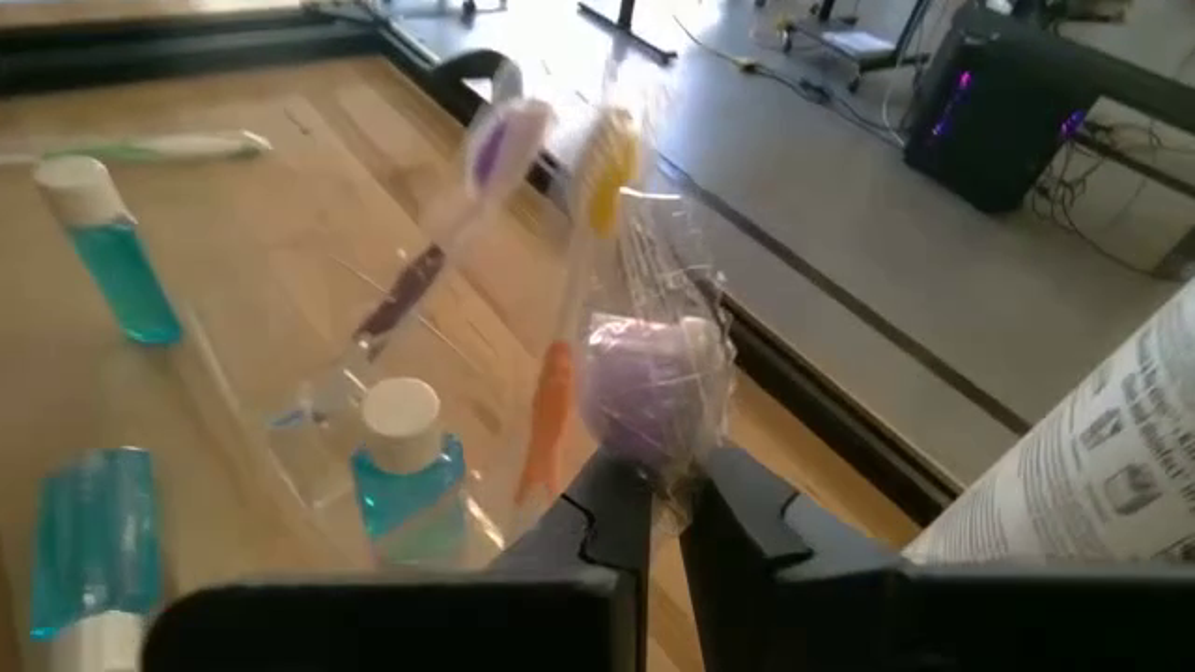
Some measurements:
* **true width of the small blue bottle at x=71, y=178 (mm):** 25
* **the white cap at x=400, y=407 vs the small blue bottle at x=71, y=178 (larger):** small blue bottle
* **the white cap at x=400, y=407 width (real) (mm):** 20
